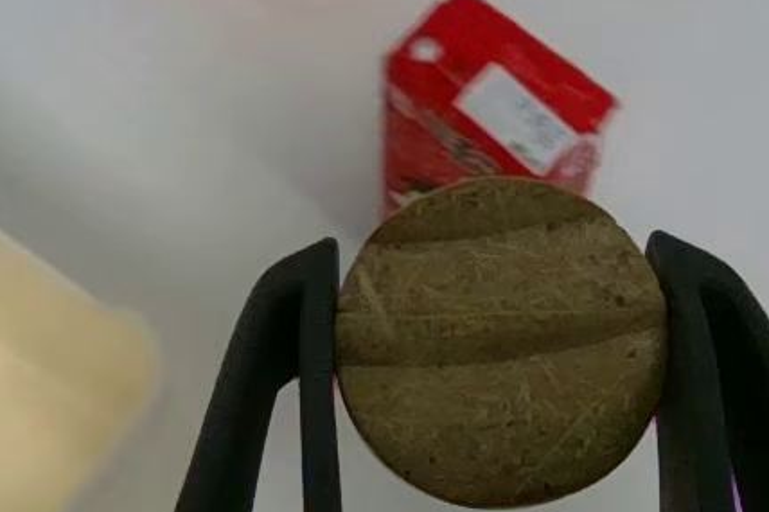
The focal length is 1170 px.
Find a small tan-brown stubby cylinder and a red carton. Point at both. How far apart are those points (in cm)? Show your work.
Small tan-brown stubby cylinder: pixel (503, 309), depth ≈ 9.8 cm
Red carton: pixel (494, 106), depth ≈ 26.0 cm
Gap across the image ≈ 5.1 cm
Depth gap = 26.0 - 9.8 = 16.2 cm
Total distance = √(gap across the image² + depth gap²) = √(5.1² + 16.2²) = 17.0 cm
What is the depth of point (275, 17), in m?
0.38
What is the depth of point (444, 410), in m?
0.10
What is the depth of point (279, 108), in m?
0.36
